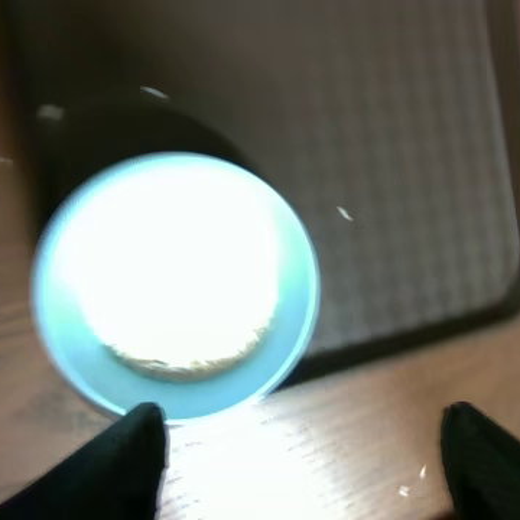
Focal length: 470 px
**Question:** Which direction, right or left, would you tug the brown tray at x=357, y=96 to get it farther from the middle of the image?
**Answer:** right

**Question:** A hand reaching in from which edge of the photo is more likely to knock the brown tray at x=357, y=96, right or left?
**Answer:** right

